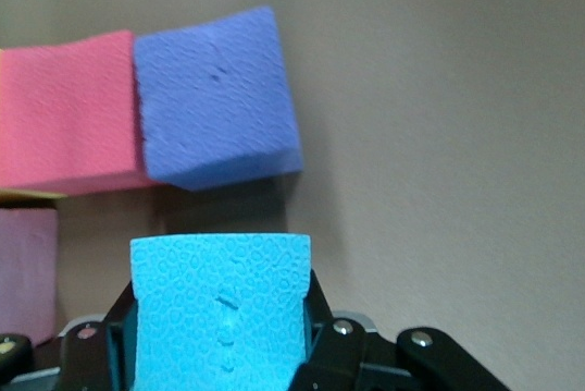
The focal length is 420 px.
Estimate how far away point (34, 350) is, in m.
0.112
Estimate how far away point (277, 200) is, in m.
0.208
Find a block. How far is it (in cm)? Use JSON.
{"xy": [215, 102], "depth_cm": 15.9}
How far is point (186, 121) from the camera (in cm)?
15.9
